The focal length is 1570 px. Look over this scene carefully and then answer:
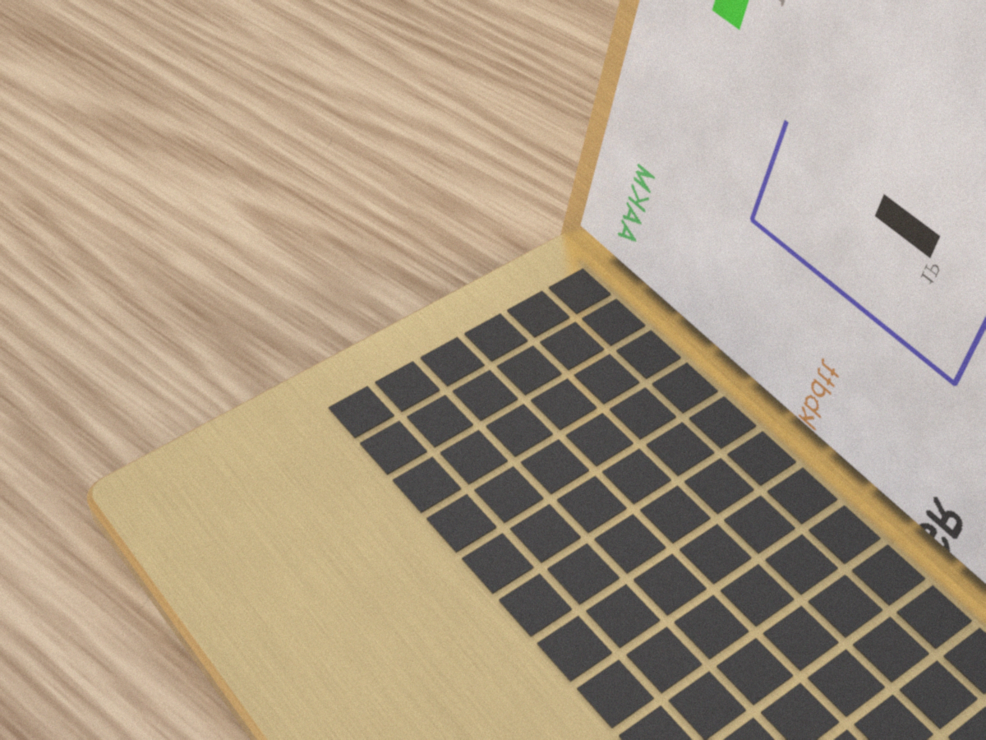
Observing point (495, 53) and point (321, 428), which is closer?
point (321, 428)

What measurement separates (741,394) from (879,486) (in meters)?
0.060

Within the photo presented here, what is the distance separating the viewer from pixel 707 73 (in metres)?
0.501

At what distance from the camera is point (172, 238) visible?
0.599 m

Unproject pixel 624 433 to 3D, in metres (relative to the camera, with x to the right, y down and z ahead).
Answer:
(0.044, 0.021, 0.523)

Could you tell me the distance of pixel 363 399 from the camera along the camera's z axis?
1.740 ft

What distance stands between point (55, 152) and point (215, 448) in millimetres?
181

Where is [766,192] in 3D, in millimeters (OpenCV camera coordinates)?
(87, -56, 497)

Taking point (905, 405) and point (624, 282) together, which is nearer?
point (905, 405)

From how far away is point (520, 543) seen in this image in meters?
0.494

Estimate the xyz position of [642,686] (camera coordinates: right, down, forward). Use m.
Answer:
(0.044, 0.093, 0.459)

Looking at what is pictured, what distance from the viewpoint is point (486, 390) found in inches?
21.00

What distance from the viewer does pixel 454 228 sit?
604 mm

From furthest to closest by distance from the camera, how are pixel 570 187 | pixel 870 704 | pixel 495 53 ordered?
pixel 495 53 → pixel 570 187 → pixel 870 704

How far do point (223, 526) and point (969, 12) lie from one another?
269 millimetres

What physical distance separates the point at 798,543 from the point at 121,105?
338mm

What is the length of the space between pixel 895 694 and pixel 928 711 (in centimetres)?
1.1

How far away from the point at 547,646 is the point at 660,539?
54 mm

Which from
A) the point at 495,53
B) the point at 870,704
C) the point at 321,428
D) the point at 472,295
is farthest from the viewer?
the point at 495,53

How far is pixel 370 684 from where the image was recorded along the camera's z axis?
46.0 cm

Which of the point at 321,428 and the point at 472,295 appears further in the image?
the point at 472,295

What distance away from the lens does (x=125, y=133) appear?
0.638 metres

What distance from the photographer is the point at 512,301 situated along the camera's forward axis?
0.563 meters
